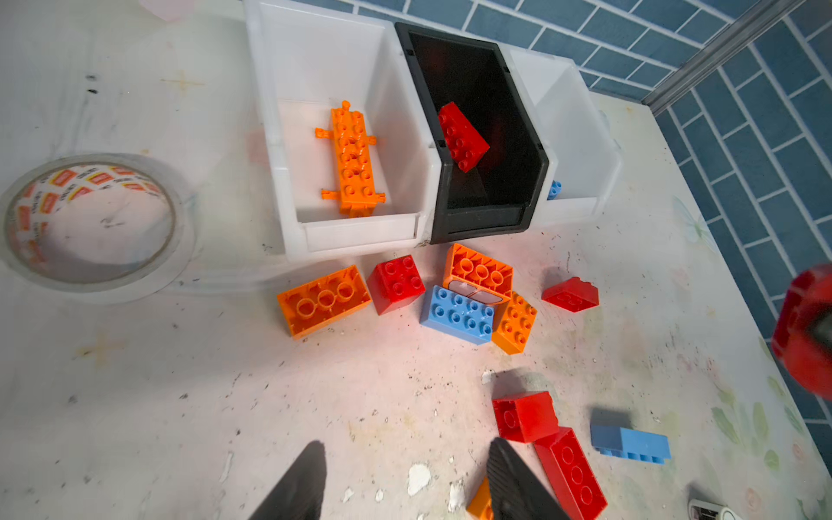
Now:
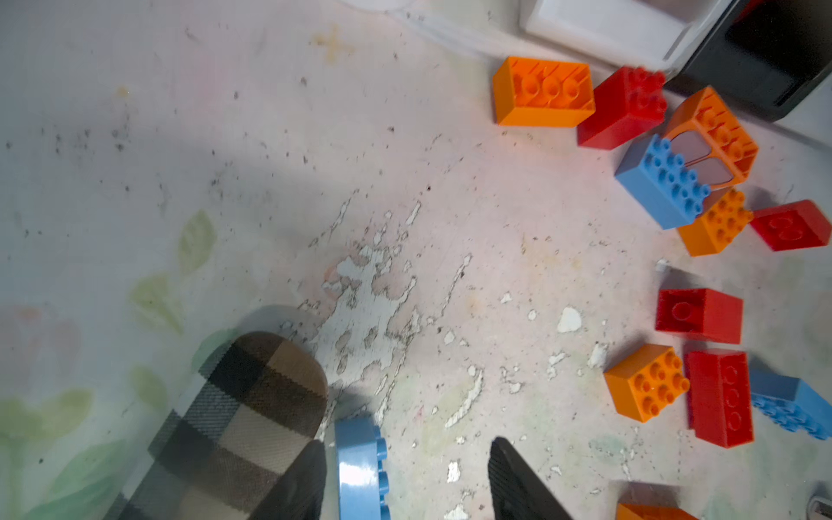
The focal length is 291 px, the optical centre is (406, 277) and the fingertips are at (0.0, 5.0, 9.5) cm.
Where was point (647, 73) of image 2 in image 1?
[396, 264]
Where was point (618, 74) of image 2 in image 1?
[376, 271]
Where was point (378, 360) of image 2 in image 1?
out of view
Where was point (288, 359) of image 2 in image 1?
out of view
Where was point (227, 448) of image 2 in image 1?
out of view
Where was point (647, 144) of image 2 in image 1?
[431, 296]
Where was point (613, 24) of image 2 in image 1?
[359, 237]
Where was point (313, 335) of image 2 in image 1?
out of view
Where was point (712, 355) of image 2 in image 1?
[545, 446]
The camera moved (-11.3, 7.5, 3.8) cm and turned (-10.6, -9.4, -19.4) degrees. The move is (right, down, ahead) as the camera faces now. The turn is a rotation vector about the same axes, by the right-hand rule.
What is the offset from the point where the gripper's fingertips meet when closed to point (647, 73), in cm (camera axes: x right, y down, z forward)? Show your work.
Match in image 1: (396, 264)
Lens distortion: small
With the camera's turn undone = (396, 264) rotated by (10.6, 9.4, 19.4) degrees = (458, 215)
Disparity in x = 458 - 647 = -189 px
Pixels from centre = 458 - 406 = 52 px
Depth = (focal length · move right - pixels from centre · move ahead) / disparity = (291 · (-11.3) - 52 · 3.8) / (-189) = (-3288.3 - 197.6) / (-189) = -3485.9 / (-189) = 18.4 cm
Right of the camera ≈ 15.2 cm
Down from the camera ≈ -12.1 cm
From the fingertips = (right, down, depth) - fingertips = (15.2, -12.1, 18.4) - (0.0, 5.0, 9.5) = (15.2, -17.1, 8.9) cm
Would closing now pinch that exact spot? no
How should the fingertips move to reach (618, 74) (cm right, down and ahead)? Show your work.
Match in image 1: (376, 271)
Lens distortion: small
With the camera's turn undone = (376, 271) rotated by (10.6, 9.4, 19.4) degrees = (436, 216)
Disparity in x = 436 - 618 = -182 px
Pixels from centre = 436 - 406 = 30 px
Depth = (focal length · move right - pixels from centre · move ahead) / disparity = (291 · (-11.3) - 30 · 3.8) / (-182) = (-3288.3 - 114) / (-182) = -3402.3 / (-182) = 18.7 cm
Right of the camera ≈ 13.6 cm
Down from the camera ≈ -12.2 cm
From the fingertips = (right, down, depth) - fingertips = (13.6, -12.2, 18.7) - (0.0, 5.0, 9.5) = (13.6, -17.2, 9.2) cm
Would closing now pinch that exact spot? no
